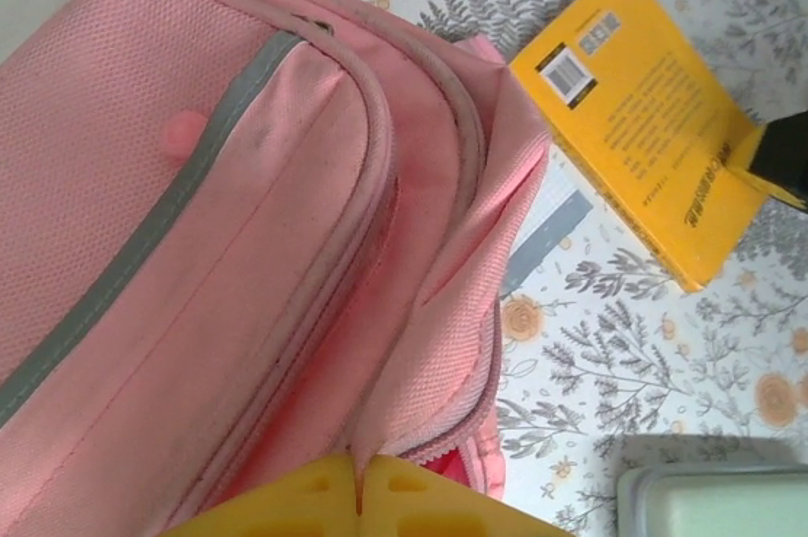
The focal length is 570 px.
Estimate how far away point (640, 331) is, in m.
0.388
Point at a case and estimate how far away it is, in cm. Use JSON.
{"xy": [721, 536], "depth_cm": 32.5}
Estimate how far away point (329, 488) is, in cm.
7.9
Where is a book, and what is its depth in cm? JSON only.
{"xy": [641, 115], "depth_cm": 40.5}
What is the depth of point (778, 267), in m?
0.437
